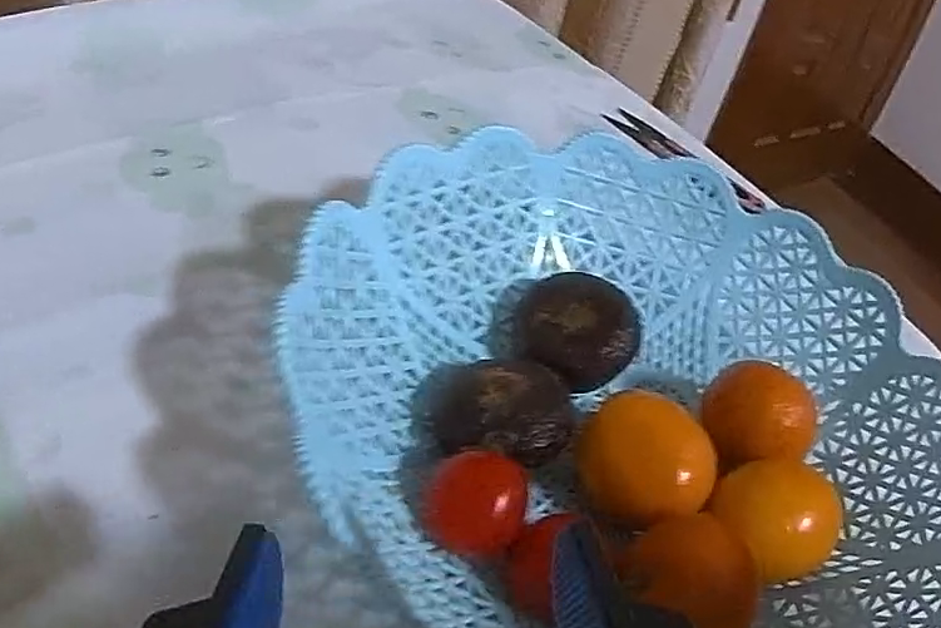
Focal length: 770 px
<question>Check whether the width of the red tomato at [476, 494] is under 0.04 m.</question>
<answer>Yes</answer>
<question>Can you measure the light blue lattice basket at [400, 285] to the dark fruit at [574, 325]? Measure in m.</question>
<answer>0.056</answer>
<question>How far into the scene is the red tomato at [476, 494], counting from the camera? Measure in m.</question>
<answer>0.187</answer>
